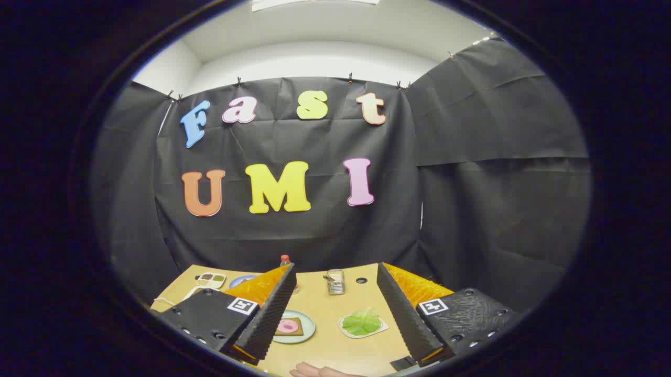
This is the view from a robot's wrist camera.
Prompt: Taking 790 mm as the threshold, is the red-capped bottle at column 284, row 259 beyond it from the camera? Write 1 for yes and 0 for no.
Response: 0

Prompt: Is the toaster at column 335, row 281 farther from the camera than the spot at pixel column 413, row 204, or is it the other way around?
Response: the spot at pixel column 413, row 204

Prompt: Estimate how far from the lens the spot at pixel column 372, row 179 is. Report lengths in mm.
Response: 1007 mm

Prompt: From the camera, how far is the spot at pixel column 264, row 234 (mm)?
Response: 890 mm

